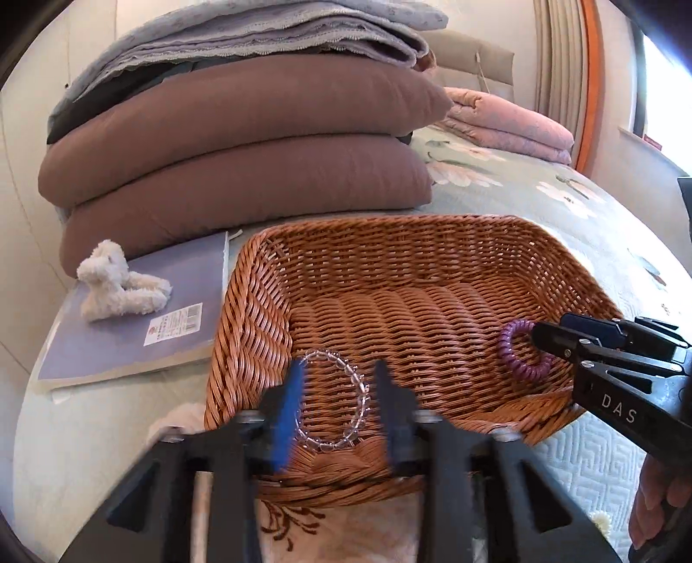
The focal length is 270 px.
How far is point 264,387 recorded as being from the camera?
138mm

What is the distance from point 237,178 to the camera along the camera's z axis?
277mm

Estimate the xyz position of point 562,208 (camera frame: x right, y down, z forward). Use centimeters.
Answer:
(49.4, -19.4, 41.7)

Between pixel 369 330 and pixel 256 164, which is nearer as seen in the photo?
pixel 369 330

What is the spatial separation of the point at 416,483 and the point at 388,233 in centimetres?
18.2

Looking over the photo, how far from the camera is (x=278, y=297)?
0.681 feet

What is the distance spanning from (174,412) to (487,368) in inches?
9.00

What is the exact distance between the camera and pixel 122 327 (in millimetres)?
198

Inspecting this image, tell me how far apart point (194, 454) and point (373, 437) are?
10.2 cm

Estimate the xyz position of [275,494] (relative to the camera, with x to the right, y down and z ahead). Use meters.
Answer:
(-0.024, 0.072, 0.076)

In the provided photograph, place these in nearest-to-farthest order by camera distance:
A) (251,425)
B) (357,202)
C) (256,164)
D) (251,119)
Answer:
(251,425) < (251,119) < (256,164) < (357,202)

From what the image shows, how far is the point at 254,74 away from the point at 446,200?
0.340 metres

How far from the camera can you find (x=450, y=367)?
0.165 metres

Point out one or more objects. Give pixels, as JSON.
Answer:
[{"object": "clear bracelet", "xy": [341, 398]}]

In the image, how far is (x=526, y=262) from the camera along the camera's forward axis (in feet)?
0.736

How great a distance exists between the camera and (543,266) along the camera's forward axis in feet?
0.680

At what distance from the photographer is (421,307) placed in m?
0.205

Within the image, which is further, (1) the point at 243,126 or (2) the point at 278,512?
(1) the point at 243,126
